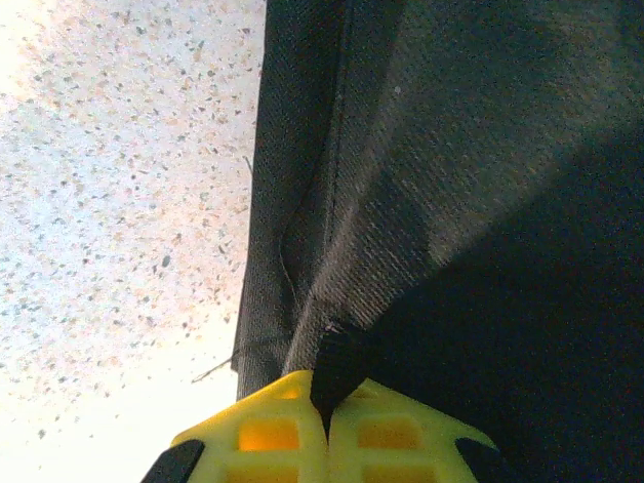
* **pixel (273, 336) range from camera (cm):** 13.4
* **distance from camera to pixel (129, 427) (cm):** 18.0
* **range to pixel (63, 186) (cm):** 18.8
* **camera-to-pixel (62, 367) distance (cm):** 18.7
